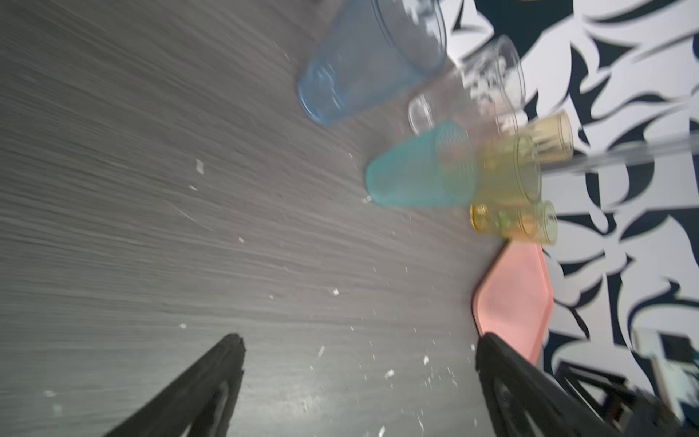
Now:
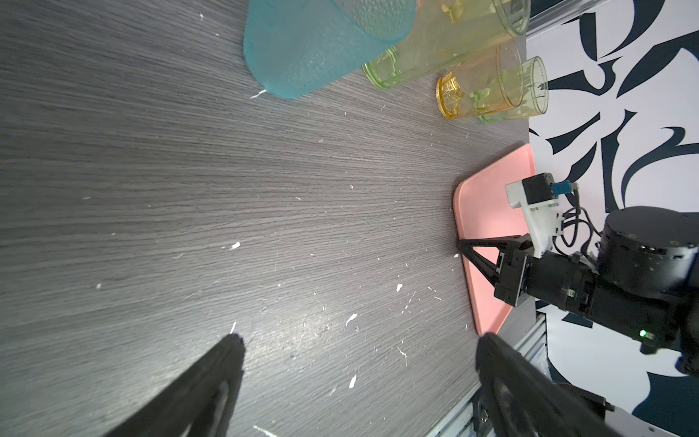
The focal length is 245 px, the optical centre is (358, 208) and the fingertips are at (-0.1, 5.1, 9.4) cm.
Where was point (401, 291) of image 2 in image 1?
[427, 364]
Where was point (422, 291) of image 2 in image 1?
[442, 370]
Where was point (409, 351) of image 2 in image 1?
[425, 425]
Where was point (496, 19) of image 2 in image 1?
[518, 193]
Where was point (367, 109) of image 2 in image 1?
[423, 216]
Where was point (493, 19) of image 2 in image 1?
[516, 192]
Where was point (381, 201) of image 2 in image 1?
[423, 283]
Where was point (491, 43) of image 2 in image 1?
[513, 201]
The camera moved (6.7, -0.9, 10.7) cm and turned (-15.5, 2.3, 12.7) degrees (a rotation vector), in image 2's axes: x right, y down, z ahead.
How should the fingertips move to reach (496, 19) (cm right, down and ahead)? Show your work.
In image 1: (518, 193)
Lens distortion: small, but non-square pixels can throw off triangulation
Depth by eye ≈ 17.3 cm
Right of the camera ≈ 9.8 cm
Down from the camera ≈ -12.6 cm
From the fingertips = (right, down, depth) - fingertips = (9.8, -12.6, 17.3) - (-0.1, 5.1, 9.4) = (9.9, -17.7, 7.9) cm
Would the fingertips close on that exact spot? no
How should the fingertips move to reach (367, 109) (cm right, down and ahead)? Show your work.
In image 1: (423, 216)
Lens distortion: small
With the camera's turn undone = (423, 216) rotated by (15.5, -2.3, -12.7) degrees = (407, 135)
Shift in x = 407 - 367 = 40 px
Pixels from centre = 407 - 358 = 49 px
Depth = (focal length * move right - pixels from centre * move ahead) / shift = (245 * 6.7 - 49 * 10.7) / 40 = (1641.5 - 524.3) / 40 = 1117.2 / 40 = 27.9 cm
Right of the camera ≈ 1.0 cm
Down from the camera ≈ -10.6 cm
From the fingertips = (right, down, depth) - fingertips = (1.0, -10.6, 27.9) - (-0.1, 5.1, 9.4) = (1.1, -15.7, 18.5) cm
Would the fingertips close on that exact spot? no
